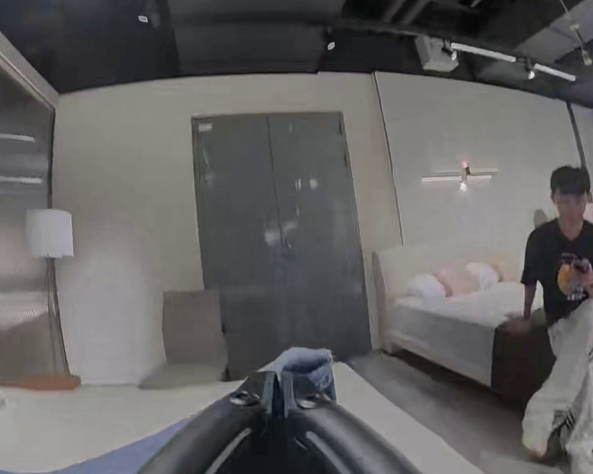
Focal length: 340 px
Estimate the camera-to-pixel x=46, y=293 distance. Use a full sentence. The estimated depth of pixel x=46, y=293 from the camera is 2.30 m.
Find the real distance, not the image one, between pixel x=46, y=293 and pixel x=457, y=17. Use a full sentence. From pixel x=46, y=293 to pixel x=457, y=17 it is 5.41 m.
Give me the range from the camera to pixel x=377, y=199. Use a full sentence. Pixel x=377, y=199 lies at roughly 3.17 m from the camera.
